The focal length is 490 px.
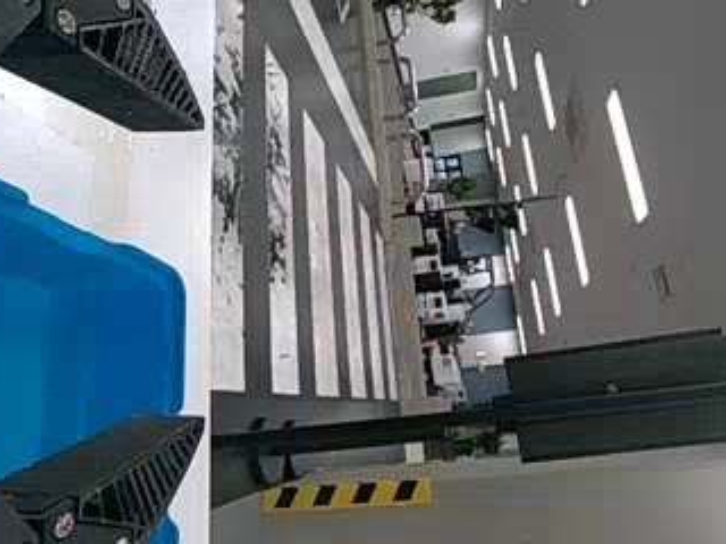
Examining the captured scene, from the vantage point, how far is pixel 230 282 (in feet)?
7.72

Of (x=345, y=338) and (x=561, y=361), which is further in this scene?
(x=345, y=338)

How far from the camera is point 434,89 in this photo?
7.24 m

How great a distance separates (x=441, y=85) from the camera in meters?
7.22

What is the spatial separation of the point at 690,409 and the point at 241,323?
1846 millimetres

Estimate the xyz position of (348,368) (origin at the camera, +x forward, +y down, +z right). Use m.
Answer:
(4.188, 0.817, -0.121)

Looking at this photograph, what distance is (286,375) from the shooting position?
2.86m

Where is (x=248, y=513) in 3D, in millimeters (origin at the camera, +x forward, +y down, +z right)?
(2187, 1066, -503)

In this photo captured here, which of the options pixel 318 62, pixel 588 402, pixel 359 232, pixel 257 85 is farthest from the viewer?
pixel 359 232

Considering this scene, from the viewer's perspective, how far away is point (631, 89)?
12.885 feet

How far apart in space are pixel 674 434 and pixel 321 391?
2385 mm

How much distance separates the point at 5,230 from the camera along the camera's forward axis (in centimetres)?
29.9

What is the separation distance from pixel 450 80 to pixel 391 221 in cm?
226.0

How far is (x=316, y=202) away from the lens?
3.98 metres

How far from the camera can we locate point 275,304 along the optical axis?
9.395 feet

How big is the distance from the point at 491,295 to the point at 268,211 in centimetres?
463.9

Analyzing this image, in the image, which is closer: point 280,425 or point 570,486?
point 570,486

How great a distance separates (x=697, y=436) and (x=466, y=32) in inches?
279.58

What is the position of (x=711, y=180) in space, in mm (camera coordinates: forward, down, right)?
(2974, -577, 2184)

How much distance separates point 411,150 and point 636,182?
145.63 inches

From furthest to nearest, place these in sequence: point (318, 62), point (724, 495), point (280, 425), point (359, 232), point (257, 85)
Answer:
point (359, 232) > point (318, 62) > point (257, 85) > point (280, 425) > point (724, 495)

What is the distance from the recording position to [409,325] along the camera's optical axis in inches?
278.70

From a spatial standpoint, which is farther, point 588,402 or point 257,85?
point 257,85
